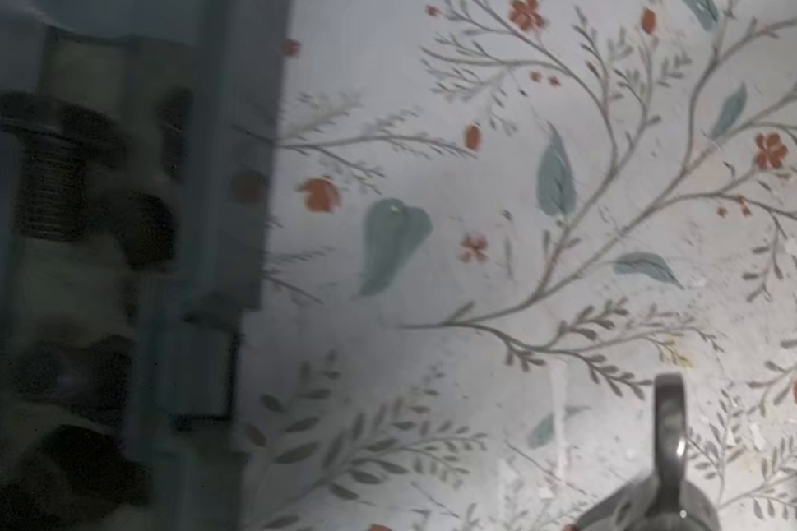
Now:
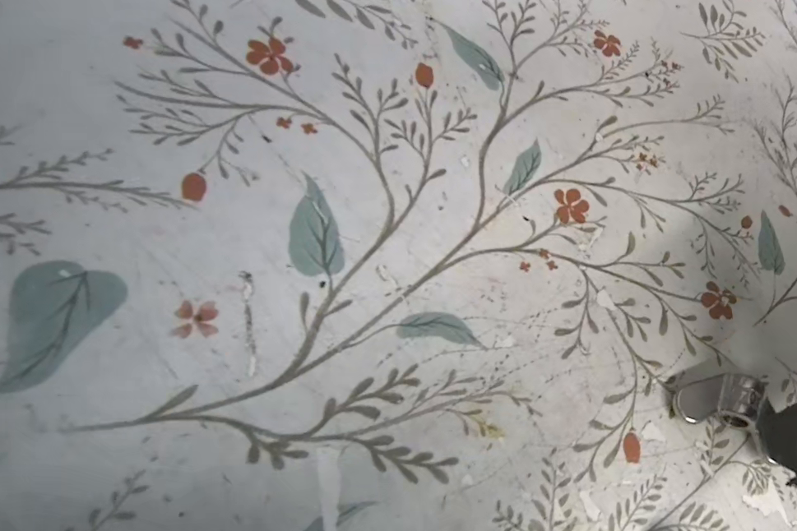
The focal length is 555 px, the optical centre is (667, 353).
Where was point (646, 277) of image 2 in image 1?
out of view
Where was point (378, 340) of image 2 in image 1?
[599, 274]
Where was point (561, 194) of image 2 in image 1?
[761, 139]
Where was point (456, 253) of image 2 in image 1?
[664, 198]
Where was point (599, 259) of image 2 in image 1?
[791, 206]
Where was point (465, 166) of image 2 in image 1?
[677, 112]
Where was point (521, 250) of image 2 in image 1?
[720, 195]
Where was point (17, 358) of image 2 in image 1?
[370, 272]
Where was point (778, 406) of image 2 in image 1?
out of view
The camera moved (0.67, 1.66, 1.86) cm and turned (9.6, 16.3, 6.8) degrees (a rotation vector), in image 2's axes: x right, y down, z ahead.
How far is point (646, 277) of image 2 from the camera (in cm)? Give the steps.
In image 1: out of view, so can't triangulate
Depth by eye ≈ 23.5 cm
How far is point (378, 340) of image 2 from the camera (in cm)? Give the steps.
In image 1: (599, 274)
Lens distortion: small
Without the rotation = (599, 274) rotated by (-9.6, -16.3, -6.8) degrees = (425, 384)
Disparity in x = 425 - 378 = 47 px
Pixels from centre = 425 - 667 = -242 px
Depth = (focal length × move right - pixels from centre × move ahead) / disparity = (555 × 0.67 - (-242) × 1.86) / 47 = (371.85 - (-450.12)) / 47 = 821.97 / 47 = 17.5 cm
